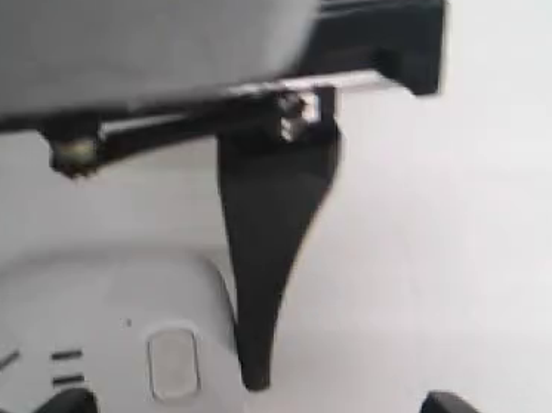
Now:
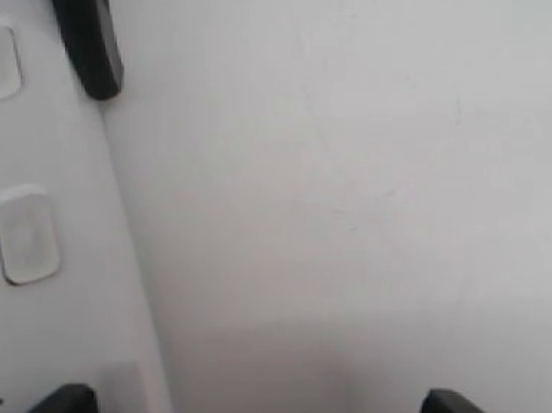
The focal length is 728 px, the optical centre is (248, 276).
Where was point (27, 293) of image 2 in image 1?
out of view
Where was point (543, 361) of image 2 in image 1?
out of view
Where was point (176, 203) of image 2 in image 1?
out of view
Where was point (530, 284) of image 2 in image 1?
out of view
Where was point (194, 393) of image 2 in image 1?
out of view
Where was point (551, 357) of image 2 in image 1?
out of view
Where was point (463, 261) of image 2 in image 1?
out of view
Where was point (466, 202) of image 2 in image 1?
out of view
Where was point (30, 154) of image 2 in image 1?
out of view
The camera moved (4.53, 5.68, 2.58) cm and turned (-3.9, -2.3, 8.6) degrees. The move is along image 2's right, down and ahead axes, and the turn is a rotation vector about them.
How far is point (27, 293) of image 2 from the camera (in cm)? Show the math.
Same point in image 1: out of view, so can't triangulate
Depth by eye ≈ 13.9 cm
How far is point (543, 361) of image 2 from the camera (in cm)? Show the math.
Same point in image 1: out of view, so can't triangulate
Depth by eye ≈ 15.1 cm
